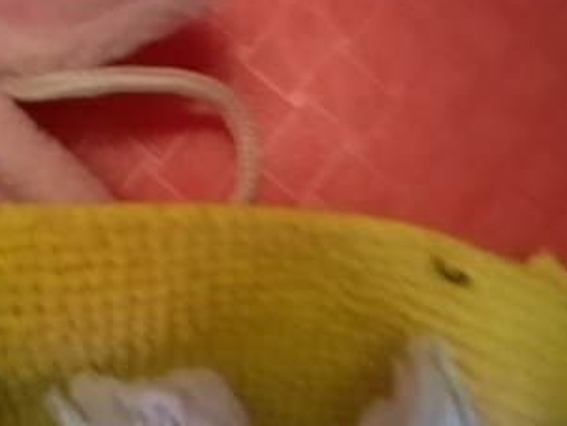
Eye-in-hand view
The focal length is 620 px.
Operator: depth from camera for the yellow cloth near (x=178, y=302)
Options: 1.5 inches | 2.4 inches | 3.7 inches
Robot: 2.4 inches
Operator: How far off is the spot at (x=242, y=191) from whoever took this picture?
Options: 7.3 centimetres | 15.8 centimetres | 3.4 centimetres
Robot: 7.3 centimetres
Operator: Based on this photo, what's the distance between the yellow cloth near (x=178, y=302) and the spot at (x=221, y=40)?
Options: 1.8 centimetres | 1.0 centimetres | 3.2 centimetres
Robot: 3.2 centimetres
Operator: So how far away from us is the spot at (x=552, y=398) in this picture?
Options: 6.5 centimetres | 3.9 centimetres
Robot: 6.5 centimetres
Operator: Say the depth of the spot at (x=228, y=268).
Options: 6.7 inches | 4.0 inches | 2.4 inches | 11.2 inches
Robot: 2.4 inches
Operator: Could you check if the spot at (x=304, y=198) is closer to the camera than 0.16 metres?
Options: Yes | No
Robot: Yes
